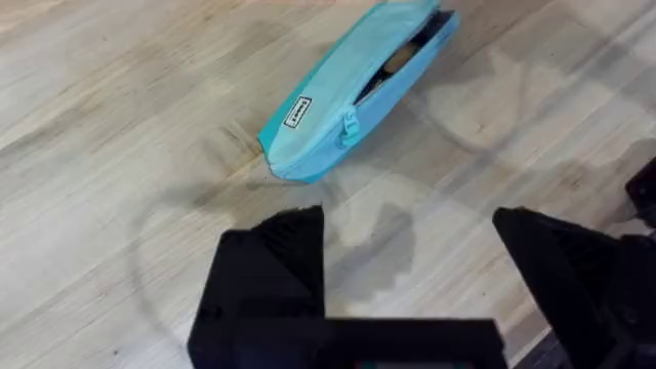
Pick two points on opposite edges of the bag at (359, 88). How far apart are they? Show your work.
Physical size ≈ 8.4 cm
Edges: (324, 56), (386, 113)
Size in pixels = √((386 - 324)² + (113 - 56)²) = 84 px
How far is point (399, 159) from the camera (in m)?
0.415
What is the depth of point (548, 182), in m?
0.451
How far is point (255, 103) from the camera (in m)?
0.389
